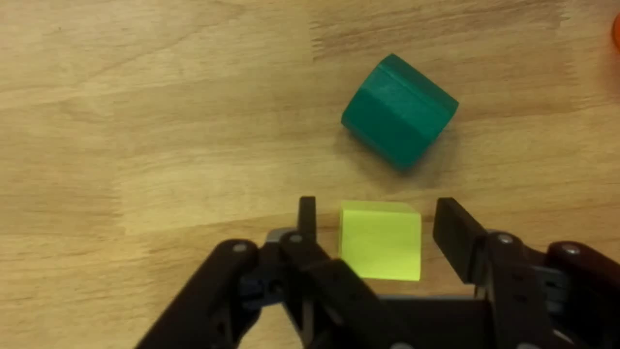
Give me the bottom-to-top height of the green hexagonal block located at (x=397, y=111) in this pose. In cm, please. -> approximately 3.9 centimetres
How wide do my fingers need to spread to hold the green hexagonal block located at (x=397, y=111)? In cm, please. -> approximately 3.7 centimetres
